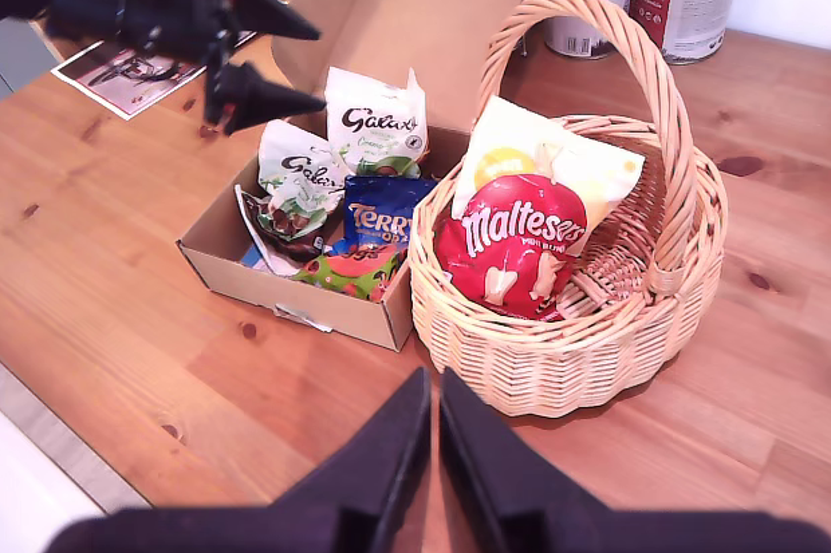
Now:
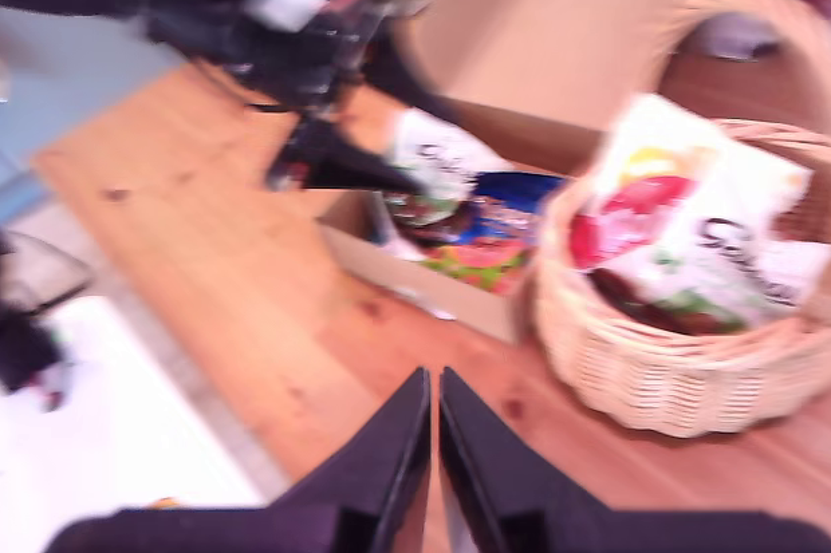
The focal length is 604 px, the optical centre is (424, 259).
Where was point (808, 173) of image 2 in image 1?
[640, 159]
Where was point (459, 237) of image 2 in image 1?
[331, 248]
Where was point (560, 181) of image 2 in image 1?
[424, 183]
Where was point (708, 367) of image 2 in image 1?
[569, 349]
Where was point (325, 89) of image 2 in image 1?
moved
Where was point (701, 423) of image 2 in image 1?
[571, 402]
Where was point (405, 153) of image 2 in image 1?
[271, 167]
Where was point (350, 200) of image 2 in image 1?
[216, 219]
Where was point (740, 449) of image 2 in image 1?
[607, 420]
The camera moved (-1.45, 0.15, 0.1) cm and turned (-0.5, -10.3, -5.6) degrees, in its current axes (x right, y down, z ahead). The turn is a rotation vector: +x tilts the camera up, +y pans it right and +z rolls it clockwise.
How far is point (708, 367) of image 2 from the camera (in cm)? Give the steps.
Same point in image 1: (569, 349)
Lens distortion: small
With the camera's turn undone = (569, 349) rotated by (0.5, 10.3, 5.6) degrees = (680, 369)
Disparity in x = 680 - 708 = -28 px
Pixels from centre = 680 - 424 = 256 px
Depth = (focal length * move right - pixels from centre * move ahead) / disparity = (604 * (-1.45) - 256 * 0.1) / (-28) = (-875.8 - 25.6) / (-28) = -901.4 / (-28) = 32.2 cm
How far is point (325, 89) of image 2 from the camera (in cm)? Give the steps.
Same point in image 1: it moved, so can't triangulate
Depth: about 38.3 cm
